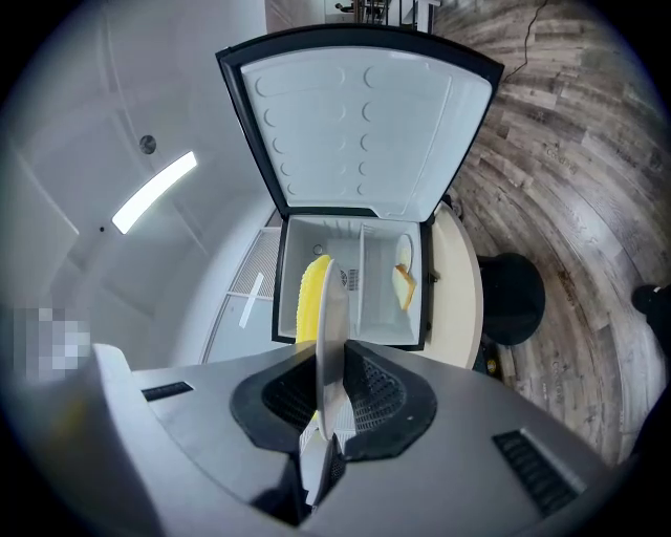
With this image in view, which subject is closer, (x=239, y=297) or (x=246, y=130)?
(x=246, y=130)

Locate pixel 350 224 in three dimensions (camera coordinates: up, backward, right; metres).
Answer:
(0.130, -0.498, 0.042)

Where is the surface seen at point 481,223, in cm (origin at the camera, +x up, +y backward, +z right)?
(31.1, -92.4, 108.2)

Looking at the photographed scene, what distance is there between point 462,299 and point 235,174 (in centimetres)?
330.0

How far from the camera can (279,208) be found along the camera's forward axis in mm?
413

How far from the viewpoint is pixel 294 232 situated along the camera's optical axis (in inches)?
19.36

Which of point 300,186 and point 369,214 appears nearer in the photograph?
point 300,186

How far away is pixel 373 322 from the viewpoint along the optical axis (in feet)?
1.905

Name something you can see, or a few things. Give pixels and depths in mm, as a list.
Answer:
- plate (329, 335): 98 mm
- corn (311, 299): 125 mm

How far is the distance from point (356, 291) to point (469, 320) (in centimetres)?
40.9

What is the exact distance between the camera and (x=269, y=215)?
2369 millimetres

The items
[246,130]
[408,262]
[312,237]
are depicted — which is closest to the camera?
[246,130]

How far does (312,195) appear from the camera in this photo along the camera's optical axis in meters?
0.377

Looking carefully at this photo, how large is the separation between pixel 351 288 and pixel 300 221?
0.322 metres

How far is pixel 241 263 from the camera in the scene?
180.5 cm

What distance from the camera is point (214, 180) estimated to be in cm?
210.6

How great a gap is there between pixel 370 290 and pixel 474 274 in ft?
1.260

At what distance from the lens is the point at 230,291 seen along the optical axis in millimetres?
1603
